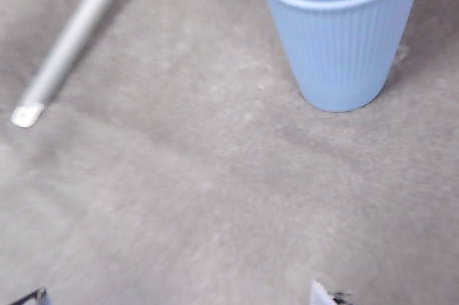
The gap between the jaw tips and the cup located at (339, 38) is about 6 inches.
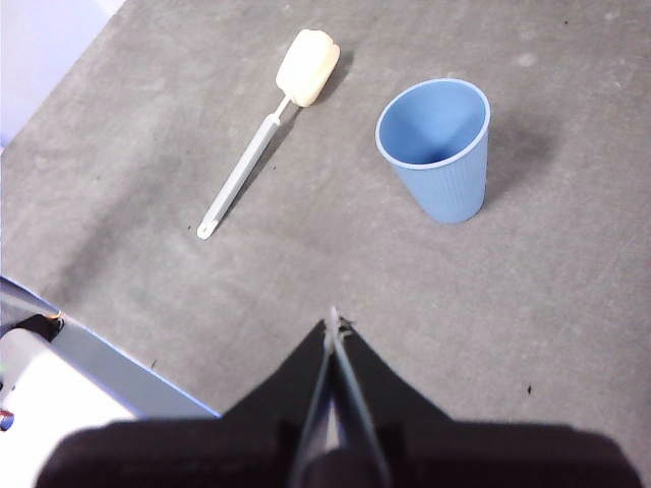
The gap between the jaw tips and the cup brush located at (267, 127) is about 17 inches.
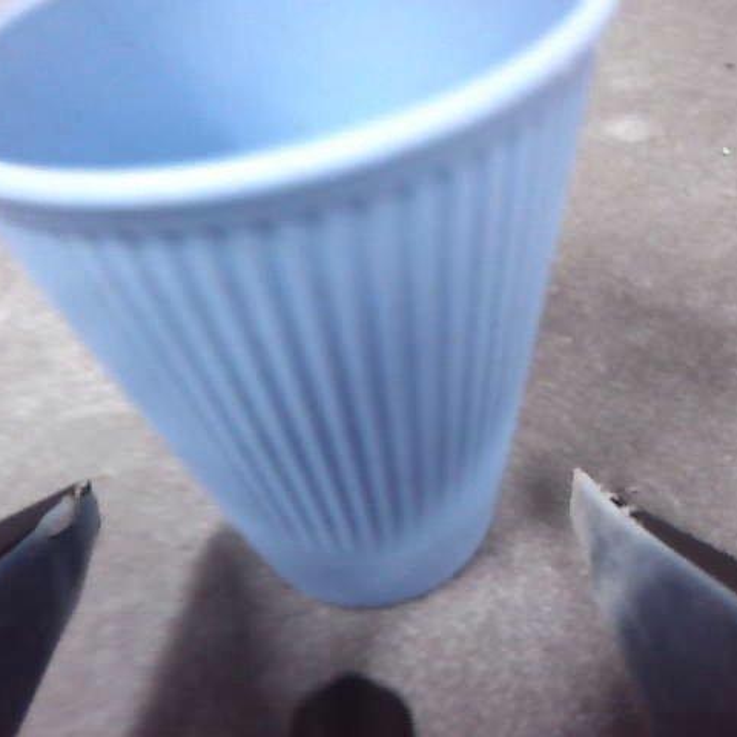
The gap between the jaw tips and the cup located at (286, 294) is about 3 inches.
